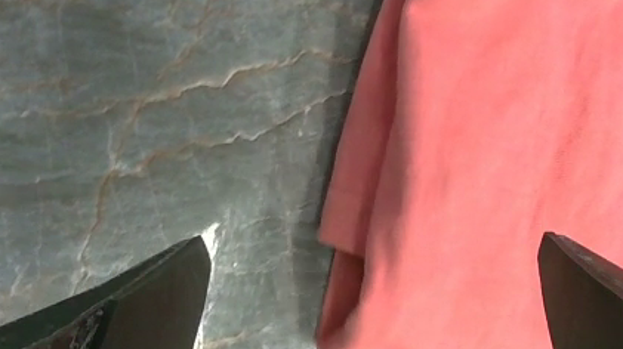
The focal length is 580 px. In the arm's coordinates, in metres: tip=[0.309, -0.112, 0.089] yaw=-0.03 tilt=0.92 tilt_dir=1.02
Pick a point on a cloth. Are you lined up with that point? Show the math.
Cloth: pixel (563, 71)
Going straight down, the gripper lands at: (256, 207)
Error right in the image ≈ 0.119 m
Error up in the image ≈ 0.052 m
Image right, in the arm's axes = (cos(yaw), sin(yaw)) = (cos(-0.03), sin(-0.03)) = (1.000, -0.030)
Image up, in the arm's axes = (-sin(yaw), cos(yaw)) = (0.030, 1.000)
Move = error right × image right + error up × image up = 0.119 × (1.000, -0.030) + 0.052 × (0.030, 1.000) = (0.121, 0.048) m
Goal = tip + move = (0.309, -0.112) + (0.121, 0.048) = (0.430, -0.064) m
Distance to move = √(0.121² + 0.048²) = 0.130 m
Lined up (within 0.02 m)? 0.130 ≥ 0.02, so no
